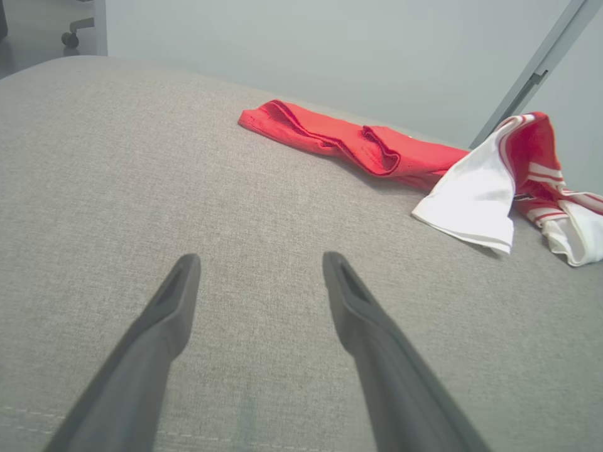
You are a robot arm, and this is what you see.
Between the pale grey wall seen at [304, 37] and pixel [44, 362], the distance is 71.4 cm.
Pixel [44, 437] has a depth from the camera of 12.3 cm.
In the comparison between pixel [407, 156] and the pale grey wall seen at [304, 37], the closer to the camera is pixel [407, 156].
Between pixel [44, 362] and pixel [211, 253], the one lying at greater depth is pixel [211, 253].
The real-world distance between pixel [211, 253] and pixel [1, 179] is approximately 15.3 cm.
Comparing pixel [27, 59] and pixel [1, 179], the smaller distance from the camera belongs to pixel [1, 179].
